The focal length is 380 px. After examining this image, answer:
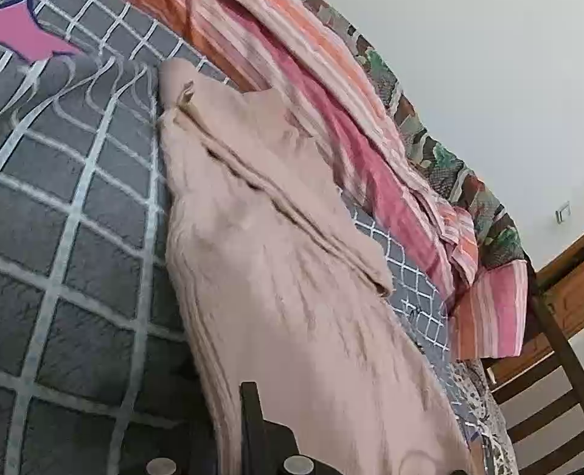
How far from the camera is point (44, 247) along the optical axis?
0.125 meters

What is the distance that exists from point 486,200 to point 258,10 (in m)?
0.685

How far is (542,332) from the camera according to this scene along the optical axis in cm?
85.2

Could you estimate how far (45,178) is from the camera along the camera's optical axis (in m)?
0.142

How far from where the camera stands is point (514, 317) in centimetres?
75.1

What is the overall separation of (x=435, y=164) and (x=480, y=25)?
413mm

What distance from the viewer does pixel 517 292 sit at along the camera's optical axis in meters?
0.774

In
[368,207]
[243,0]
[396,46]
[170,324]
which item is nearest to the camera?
[170,324]

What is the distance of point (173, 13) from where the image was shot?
44.4 centimetres

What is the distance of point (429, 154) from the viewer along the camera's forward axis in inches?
32.92

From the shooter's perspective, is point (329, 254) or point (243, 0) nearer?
point (329, 254)

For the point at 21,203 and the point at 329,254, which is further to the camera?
the point at 329,254

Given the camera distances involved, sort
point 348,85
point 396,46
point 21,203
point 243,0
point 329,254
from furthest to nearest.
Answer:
1. point 396,46
2. point 348,85
3. point 243,0
4. point 329,254
5. point 21,203

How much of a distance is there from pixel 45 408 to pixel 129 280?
69mm

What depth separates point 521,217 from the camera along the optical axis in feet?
3.553

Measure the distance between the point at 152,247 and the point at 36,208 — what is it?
0.208 ft

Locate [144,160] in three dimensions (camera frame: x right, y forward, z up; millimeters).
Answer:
(-93, 226, 52)

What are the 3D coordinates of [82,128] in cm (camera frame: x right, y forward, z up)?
(-11.7, 18.7, 6.8)

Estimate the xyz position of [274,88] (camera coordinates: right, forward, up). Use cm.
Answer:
(-1.9, 53.5, 22.5)

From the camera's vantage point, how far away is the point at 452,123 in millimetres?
871

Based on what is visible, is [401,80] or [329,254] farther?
[401,80]

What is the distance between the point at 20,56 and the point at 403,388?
0.417 m

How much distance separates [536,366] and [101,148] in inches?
41.18
